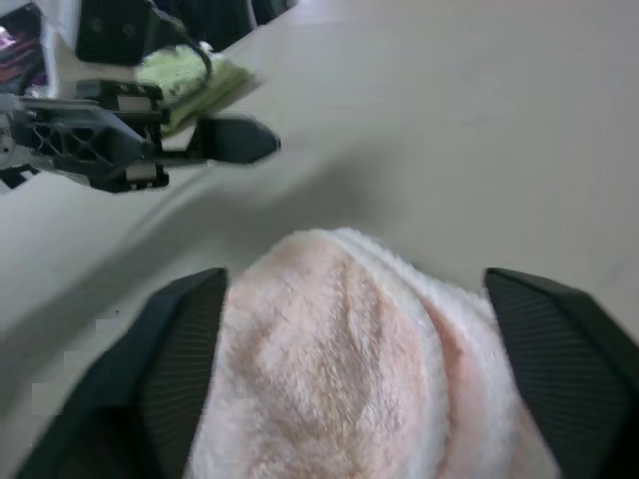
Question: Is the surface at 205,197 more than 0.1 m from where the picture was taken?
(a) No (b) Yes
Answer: (b) Yes

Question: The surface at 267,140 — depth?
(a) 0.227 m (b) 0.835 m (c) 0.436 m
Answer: (a) 0.227 m

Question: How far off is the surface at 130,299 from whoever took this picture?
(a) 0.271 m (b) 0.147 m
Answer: (a) 0.271 m

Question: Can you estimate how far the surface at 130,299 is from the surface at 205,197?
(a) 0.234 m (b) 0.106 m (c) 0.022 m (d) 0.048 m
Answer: (b) 0.106 m

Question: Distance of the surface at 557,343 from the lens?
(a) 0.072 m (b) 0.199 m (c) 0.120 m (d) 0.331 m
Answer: (a) 0.072 m

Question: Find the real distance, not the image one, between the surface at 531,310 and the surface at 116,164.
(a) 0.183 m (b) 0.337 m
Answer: (a) 0.183 m

